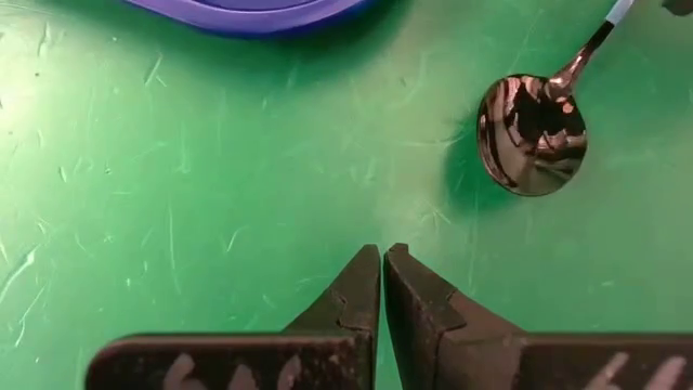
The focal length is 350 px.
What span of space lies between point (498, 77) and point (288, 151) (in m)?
0.09

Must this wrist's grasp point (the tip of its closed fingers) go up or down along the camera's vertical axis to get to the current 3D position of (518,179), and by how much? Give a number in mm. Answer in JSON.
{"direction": "up", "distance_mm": 25}

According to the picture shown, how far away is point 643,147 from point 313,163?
125mm

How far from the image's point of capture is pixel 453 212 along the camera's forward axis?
0.414 feet

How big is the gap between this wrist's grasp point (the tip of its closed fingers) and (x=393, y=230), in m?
0.02

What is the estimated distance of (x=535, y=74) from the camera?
0.445ft

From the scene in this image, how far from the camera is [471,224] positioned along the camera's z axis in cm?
12.5

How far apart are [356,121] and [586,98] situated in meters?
0.09

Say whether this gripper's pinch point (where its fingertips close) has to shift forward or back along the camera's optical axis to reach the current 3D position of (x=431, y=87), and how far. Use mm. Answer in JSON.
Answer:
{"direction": "forward", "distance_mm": 24}

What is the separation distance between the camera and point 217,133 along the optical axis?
0.424ft

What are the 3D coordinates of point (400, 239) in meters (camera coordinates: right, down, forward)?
(0.018, 0.015, 0.124)

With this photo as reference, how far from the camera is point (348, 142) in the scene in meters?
0.13

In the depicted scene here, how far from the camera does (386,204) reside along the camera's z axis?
0.414ft

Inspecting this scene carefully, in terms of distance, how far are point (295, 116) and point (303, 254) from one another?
2.00 inches

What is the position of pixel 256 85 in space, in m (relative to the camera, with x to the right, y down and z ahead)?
(-0.036, -0.043, 0.133)

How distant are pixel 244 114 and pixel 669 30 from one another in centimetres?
17.2

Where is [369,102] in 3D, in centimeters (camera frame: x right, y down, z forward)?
(0.8, -3.6, 13.2)

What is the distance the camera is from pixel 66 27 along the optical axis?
0.444 feet

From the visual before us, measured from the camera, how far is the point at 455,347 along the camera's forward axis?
2.03 inches

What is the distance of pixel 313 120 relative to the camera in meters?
0.13

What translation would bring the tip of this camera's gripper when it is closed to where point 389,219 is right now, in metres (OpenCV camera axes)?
(0.004, -0.012, 0.016)
